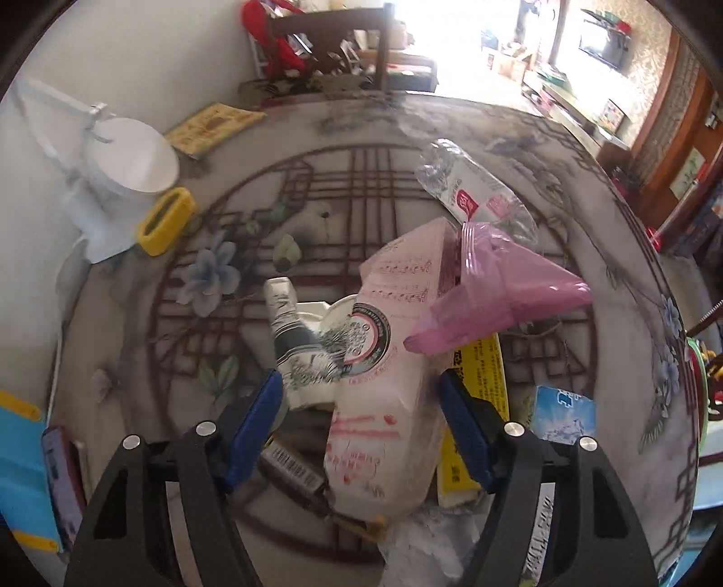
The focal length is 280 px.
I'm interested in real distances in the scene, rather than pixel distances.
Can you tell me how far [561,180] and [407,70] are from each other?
1908 millimetres

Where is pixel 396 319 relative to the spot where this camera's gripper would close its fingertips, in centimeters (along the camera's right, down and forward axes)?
(1.7, -2.7, 0.4)

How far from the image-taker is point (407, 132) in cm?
34.0

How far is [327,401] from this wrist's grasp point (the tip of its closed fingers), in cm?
2.2

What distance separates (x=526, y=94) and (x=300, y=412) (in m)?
4.09

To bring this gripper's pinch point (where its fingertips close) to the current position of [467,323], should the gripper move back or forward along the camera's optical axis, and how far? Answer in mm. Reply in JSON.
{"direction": "back", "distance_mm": 42}

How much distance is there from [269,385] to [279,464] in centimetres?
6.2

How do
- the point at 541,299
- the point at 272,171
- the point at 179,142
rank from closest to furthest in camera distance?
1. the point at 541,299
2. the point at 272,171
3. the point at 179,142

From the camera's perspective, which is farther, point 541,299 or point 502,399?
point 502,399

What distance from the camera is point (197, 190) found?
11.75 inches

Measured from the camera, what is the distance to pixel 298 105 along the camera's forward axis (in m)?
0.41

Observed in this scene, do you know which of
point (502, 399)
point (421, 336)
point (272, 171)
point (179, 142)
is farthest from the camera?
point (179, 142)

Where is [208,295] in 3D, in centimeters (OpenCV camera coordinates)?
(-13.7, -0.8, 22.3)

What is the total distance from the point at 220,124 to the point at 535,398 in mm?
591

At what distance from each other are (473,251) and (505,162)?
0.32 meters

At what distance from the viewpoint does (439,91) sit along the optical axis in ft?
7.01

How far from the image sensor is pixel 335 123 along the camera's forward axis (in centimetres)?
35.9

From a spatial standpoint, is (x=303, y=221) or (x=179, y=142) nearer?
(x=303, y=221)

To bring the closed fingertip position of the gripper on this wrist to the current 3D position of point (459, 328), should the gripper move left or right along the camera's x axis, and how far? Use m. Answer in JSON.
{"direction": "right", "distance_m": 0.034}

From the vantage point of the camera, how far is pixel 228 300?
0.22 meters

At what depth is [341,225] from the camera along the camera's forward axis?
0.829 feet

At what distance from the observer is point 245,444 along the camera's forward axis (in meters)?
0.07

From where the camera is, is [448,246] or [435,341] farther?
[448,246]

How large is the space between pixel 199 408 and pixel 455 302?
0.20m

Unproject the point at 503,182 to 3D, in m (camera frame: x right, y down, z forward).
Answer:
(0.174, -0.149, 0.285)

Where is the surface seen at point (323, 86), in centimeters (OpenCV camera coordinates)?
(-9.4, -53.3, 52.0)

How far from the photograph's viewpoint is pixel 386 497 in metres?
0.10
